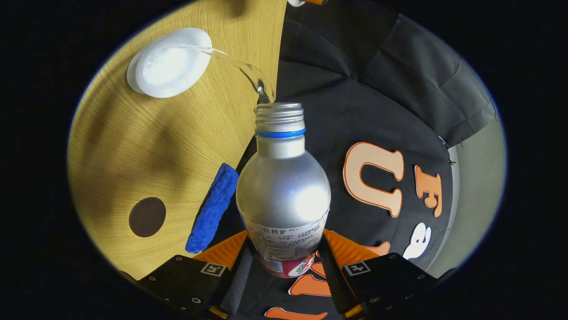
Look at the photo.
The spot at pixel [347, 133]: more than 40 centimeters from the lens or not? Yes.
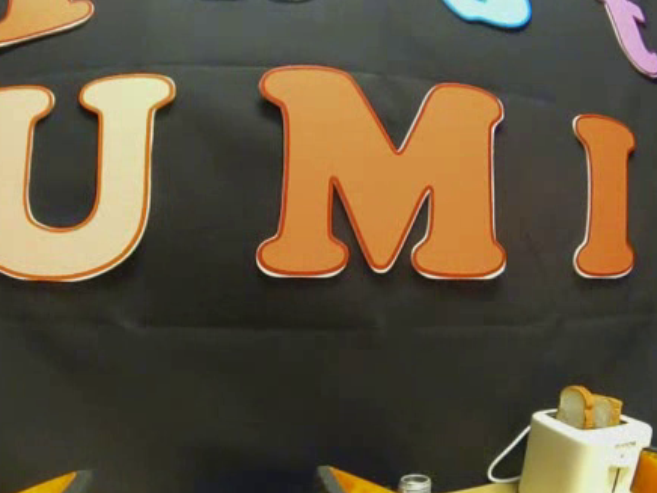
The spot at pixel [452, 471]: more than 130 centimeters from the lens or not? No.
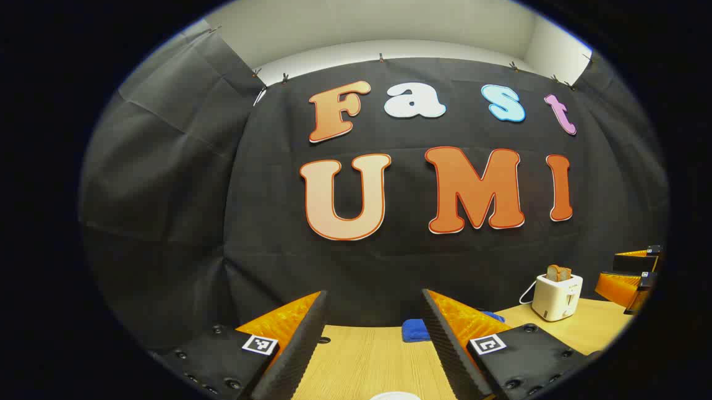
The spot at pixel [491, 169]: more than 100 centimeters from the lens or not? No.
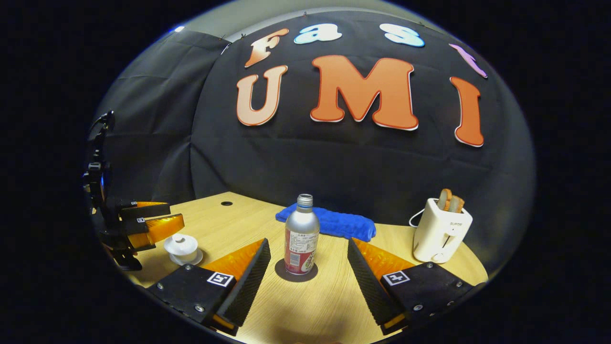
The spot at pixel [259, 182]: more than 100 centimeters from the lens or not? No.
